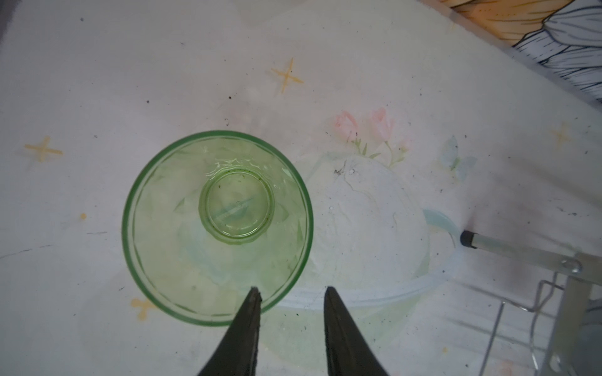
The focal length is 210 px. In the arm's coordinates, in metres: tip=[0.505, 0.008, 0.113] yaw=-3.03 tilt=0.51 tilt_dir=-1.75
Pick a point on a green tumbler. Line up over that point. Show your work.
Green tumbler: pixel (217, 228)
Spot straight below the gripper: (273, 244)
Error right in the image ≈ -0.047 m
Error up in the image ≈ 0.016 m
Image right, in the arm's axes = (cos(yaw), sin(yaw)) = (cos(-3.03), sin(-3.03)) = (-0.994, -0.111)
Image up, in the arm's axes = (-sin(yaw), cos(yaw)) = (0.111, -0.994)
Move = error right × image right + error up × image up = -0.047 × (-0.994, -0.111) + 0.016 × (0.111, -0.994) = (0.048, -0.011) m
New position = tip + move = (0.505, 0.008) + (0.048, -0.011) = (0.553, -0.003) m
Length of the move = √(0.048² + (-0.011)²) = 0.049 m
Lined up already (within 0.02 m)? 0.049 ≥ 0.02, so no
